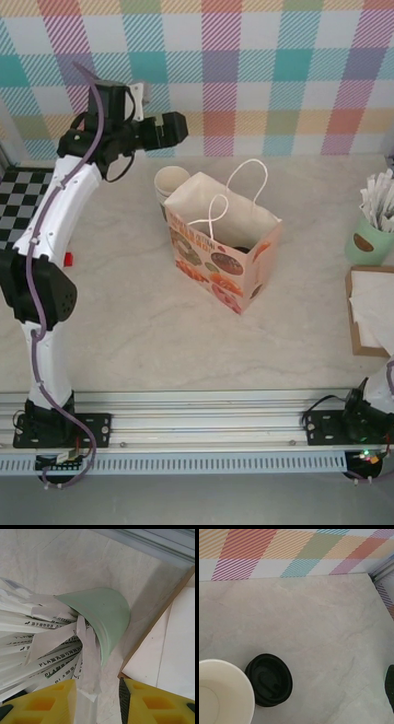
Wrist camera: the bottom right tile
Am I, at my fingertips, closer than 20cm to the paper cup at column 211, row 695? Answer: No
